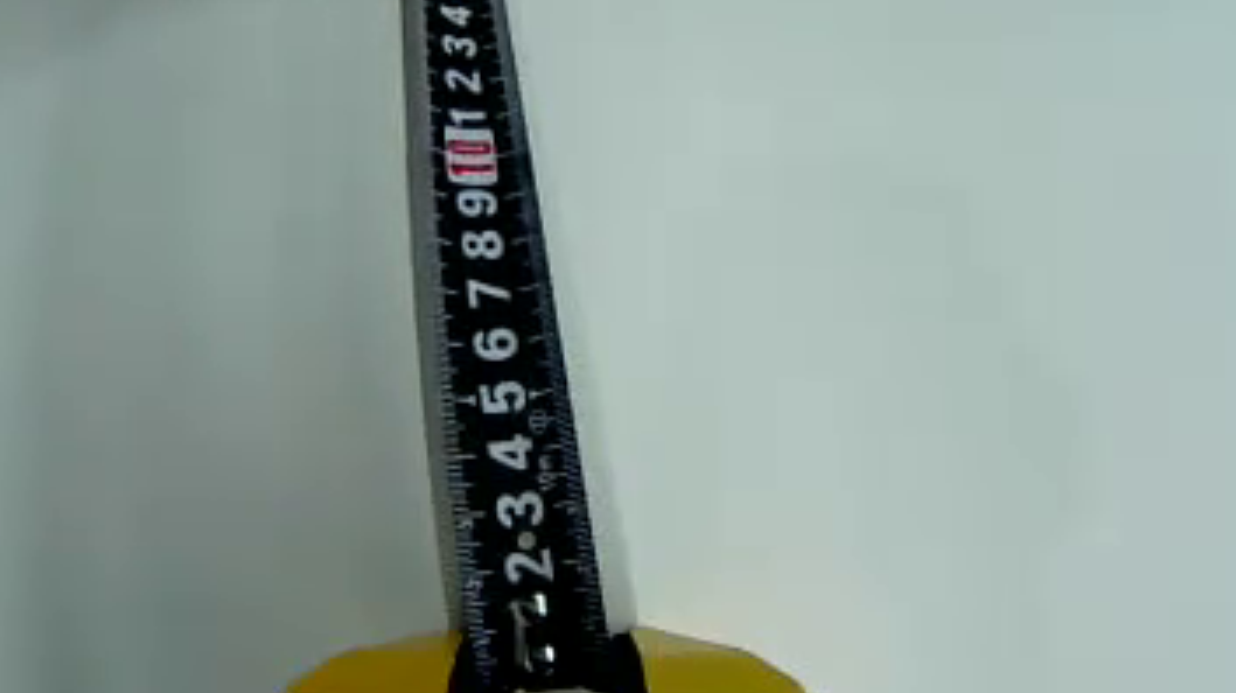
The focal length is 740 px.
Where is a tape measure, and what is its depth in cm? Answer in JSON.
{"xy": [509, 460], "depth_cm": 12.0}
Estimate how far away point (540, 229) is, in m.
0.14
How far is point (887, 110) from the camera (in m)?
0.16
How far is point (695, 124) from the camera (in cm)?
16.2
